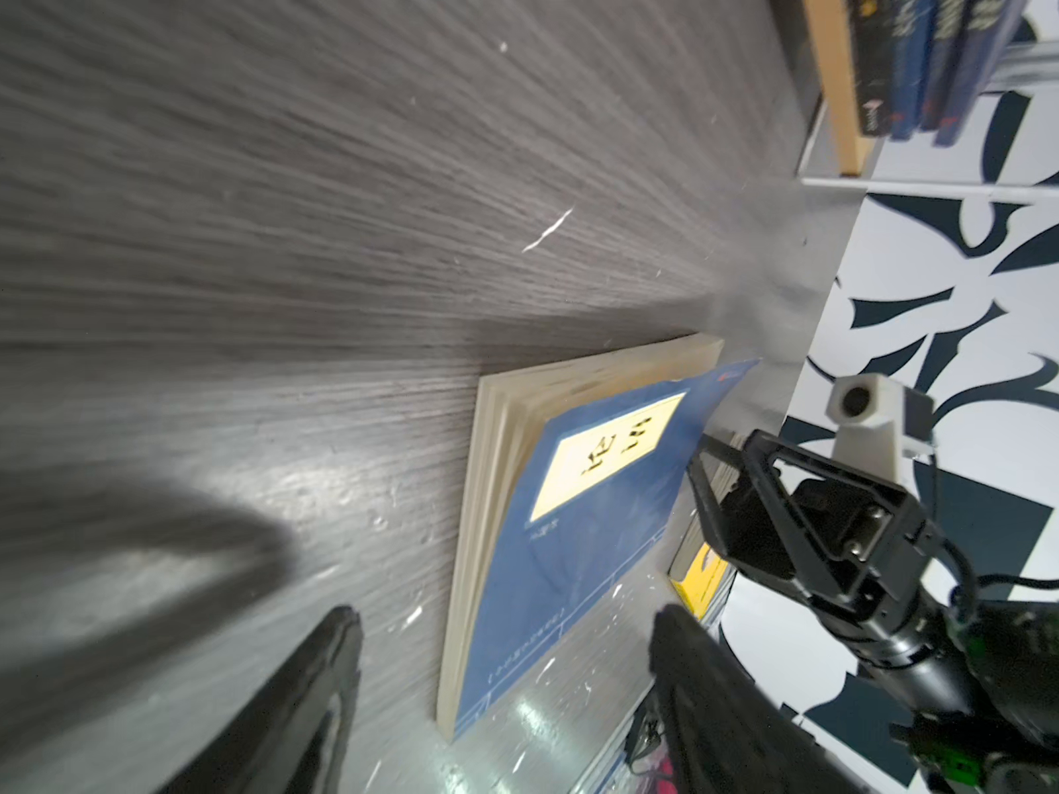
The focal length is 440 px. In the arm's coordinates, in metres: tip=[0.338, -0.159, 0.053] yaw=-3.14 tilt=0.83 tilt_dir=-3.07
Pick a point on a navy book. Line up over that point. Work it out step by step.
Navy book: at (574, 549)
Where the gripper would land: (388, 540)
Error right in the picture ≈ 0.079 m
Error up in the picture ≈ -0.051 m
Picture right, in the arm's axes = (cos(yaw), sin(yaw)) = (cos(-3.14), sin(-3.14)) = (-1.000, -0.002)
Picture up, in the arm's axes = (-sin(yaw), cos(yaw)) = (0.002, -1.000)
Move = error right × picture right + error up × picture up = 0.079 × (-1.000, -0.002) + (-0.051) × (0.002, -1.000) = (-0.079, 0.051) m
Target = tip + move = (0.338, -0.159) + (-0.079, 0.051) = (0.259, -0.108) m
Length of the move = √((-0.079)² + 0.051²) = 0.094 m
Lined up to begin with (within 0.02 m)? 0.094 ≥ 0.02, so no
